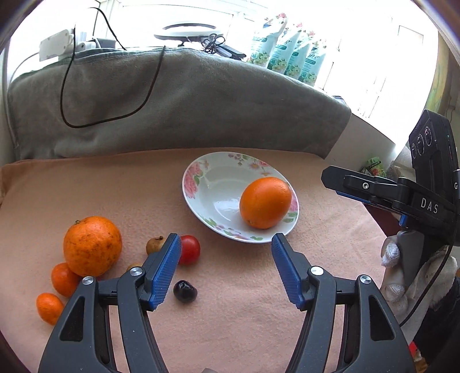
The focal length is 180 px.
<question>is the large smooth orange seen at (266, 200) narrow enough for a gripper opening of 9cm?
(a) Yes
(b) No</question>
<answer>a</answer>
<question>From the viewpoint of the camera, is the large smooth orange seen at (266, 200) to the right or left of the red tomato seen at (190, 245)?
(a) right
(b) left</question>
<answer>a</answer>
